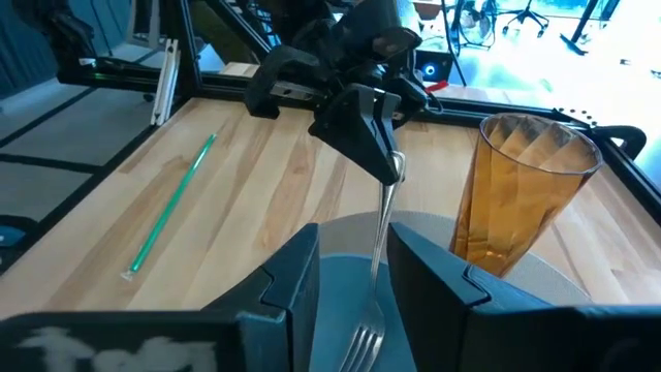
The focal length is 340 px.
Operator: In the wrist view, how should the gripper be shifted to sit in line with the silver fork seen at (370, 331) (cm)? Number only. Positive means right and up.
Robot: (+2, -16)
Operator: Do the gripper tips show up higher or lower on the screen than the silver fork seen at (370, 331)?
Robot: higher
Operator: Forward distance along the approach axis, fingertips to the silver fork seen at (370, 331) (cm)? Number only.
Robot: 12
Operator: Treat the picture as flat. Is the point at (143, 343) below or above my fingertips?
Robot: below
